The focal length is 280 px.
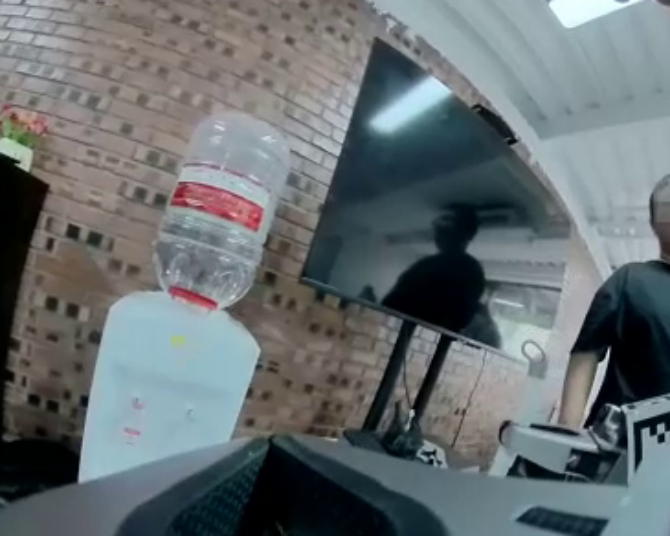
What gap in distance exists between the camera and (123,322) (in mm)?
408

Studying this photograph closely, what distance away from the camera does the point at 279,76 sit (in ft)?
3.180

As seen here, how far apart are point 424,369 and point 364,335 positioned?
0.514 m

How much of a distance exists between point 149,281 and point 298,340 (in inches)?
23.34

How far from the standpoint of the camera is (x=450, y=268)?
32.79 inches

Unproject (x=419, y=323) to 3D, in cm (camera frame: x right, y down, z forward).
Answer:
(24.4, 15.7, 78.6)

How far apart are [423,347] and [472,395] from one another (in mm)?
716

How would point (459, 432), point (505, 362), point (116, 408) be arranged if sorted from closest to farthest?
point (116, 408) < point (459, 432) < point (505, 362)

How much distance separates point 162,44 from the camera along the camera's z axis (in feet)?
2.426

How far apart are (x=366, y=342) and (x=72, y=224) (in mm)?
1228

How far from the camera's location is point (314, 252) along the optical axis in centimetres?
61.8

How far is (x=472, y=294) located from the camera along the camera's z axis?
0.895 metres

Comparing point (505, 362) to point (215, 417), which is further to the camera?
point (505, 362)

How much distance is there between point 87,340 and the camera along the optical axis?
25.96 inches

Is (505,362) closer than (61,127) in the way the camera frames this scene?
No

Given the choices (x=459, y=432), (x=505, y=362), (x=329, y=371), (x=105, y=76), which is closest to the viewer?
(x=105, y=76)

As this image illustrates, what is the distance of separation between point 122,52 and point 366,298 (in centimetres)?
117.7

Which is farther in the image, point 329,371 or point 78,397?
point 329,371

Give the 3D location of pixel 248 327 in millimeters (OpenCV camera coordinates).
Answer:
(-308, 216, 942)

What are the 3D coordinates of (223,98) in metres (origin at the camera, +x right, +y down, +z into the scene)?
(-0.377, -0.626, 0.865)

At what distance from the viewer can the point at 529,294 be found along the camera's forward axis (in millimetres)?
1101

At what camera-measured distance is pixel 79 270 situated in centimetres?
64.9

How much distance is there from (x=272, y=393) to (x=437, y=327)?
662 millimetres
